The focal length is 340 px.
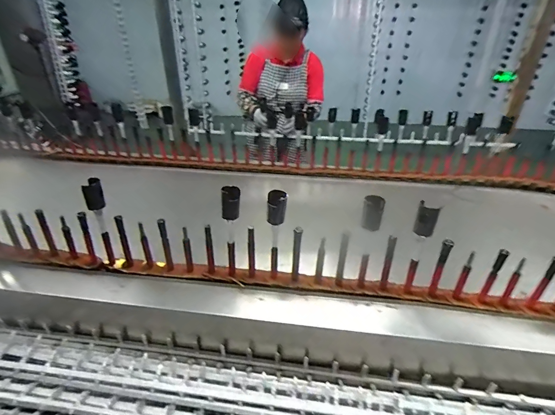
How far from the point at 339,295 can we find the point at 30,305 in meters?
0.817

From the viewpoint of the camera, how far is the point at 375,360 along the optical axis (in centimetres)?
77.1

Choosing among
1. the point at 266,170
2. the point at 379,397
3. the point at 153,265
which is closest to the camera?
the point at 379,397

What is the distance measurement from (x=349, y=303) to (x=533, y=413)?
41.4cm

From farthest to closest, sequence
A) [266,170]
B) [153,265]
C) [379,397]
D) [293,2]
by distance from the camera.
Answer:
[293,2] → [266,170] → [153,265] → [379,397]

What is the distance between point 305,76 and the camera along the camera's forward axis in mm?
1929

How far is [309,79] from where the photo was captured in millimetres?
1903

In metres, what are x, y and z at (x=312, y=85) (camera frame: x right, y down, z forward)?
(0.197, -0.696, 1.931)

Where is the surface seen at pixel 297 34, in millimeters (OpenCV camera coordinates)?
(99, -871, 1707)

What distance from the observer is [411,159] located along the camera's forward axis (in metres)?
1.341

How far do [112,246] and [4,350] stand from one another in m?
0.347

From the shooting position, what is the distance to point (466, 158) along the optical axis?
1.332 m

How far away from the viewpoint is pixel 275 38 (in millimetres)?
1803

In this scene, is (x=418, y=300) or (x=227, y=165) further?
(x=227, y=165)

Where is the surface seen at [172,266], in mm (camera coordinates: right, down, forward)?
(-268, 150, 867)

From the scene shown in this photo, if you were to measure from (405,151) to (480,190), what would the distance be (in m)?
0.337

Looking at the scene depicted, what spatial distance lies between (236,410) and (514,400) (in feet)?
1.914

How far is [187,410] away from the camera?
28.02 inches

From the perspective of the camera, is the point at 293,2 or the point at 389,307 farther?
the point at 293,2

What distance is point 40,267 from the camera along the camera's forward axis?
91.2 cm

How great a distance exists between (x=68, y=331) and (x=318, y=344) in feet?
2.094

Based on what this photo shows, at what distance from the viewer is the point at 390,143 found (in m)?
1.328
